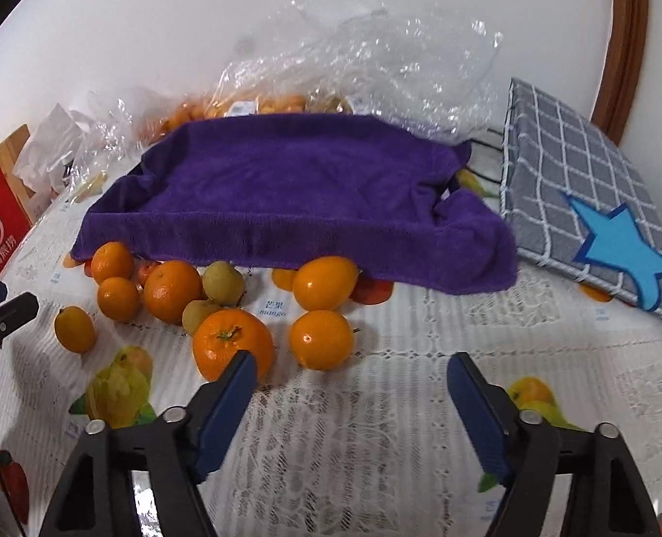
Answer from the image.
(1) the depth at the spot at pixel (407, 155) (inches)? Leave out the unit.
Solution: 11.7
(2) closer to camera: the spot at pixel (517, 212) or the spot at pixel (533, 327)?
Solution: spot at pixel (533, 327)
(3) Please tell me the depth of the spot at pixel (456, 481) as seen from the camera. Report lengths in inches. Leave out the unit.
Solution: 4.2
